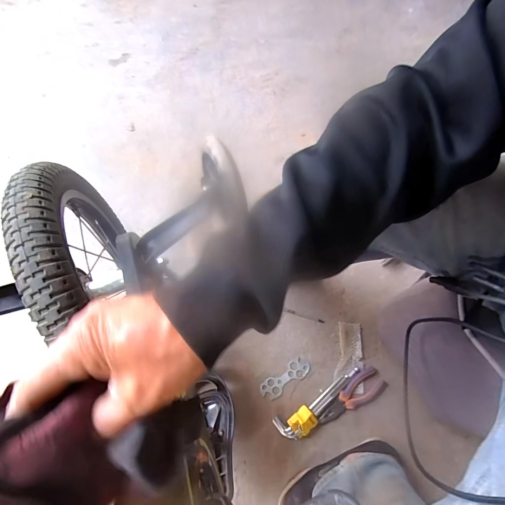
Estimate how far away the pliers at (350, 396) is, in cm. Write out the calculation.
Edges: (314, 413), (378, 371)
Actual size across the line of sight ≈ 17.3 cm
Apparent size = sqrt((378 - 314)^2 + (413 - 371)^2) = 77 px
Focal length ≈ 290 px
Depth = focal length * actual size / apparent size = 290 * 17.3 / 77 = 65.2 cm
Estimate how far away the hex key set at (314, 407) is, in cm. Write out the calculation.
Edges: (273, 424), (359, 371)
Actual size across the line of sight ≈ 22.6 cm
Apparent size = sqrt((359 - 273)^2 + (424 - 371)^2) = 101 px
Depth = focal length * actual size / apparent size = 290 * 22.6 / 101 = 64.9 cm
